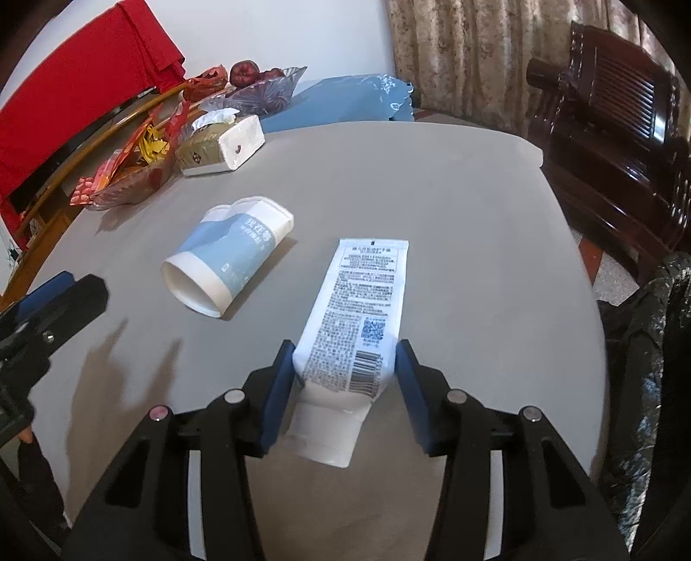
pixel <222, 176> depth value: 12.0 in
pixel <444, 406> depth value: 2.9 in
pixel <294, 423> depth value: 4.3 in
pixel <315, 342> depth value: 5.0 in
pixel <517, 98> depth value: 44.3 in
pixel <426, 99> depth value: 66.7 in
